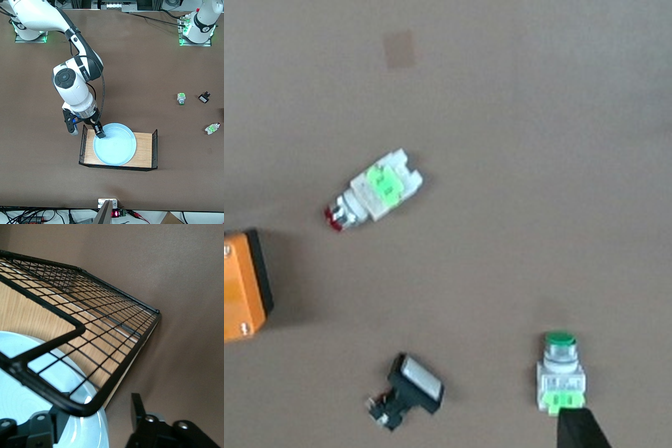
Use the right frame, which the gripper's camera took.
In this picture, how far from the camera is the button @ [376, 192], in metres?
0.526 m.
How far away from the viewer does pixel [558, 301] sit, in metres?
0.570 m, roughly.
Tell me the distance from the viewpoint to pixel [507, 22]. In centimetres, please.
52.2 cm.
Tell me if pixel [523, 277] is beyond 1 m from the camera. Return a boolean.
false
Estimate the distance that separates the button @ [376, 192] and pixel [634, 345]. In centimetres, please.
Approximately 26.2 cm.
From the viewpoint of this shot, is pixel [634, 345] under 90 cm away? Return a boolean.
true
